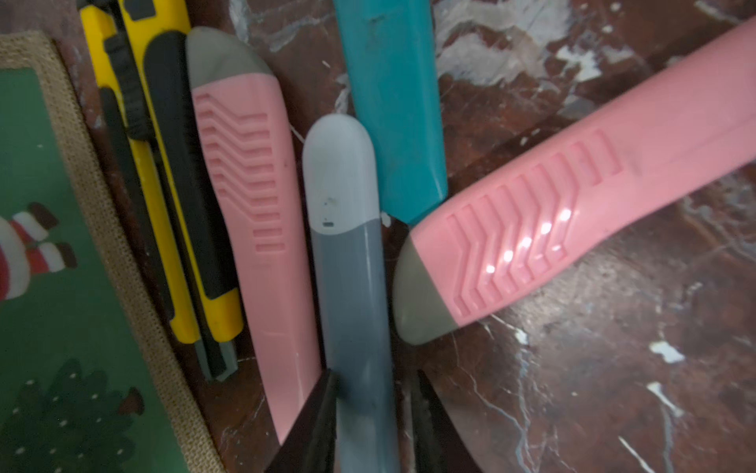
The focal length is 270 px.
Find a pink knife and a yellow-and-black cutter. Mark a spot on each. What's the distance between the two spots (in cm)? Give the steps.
Pink knife: pixel (673, 135), depth ≈ 6.4 cm
Yellow-and-black cutter: pixel (135, 32), depth ≈ 9.0 cm
Difference across the image ≈ 16.0 cm
Depth difference = 9.0 - 6.4 = 2.6 cm
Total distance = √(difference across the image² + depth difference²) = √(16.0² + 2.6²) = 16.2 cm
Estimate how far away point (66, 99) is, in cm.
12.0
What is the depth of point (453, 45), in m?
0.083
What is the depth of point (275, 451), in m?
0.125
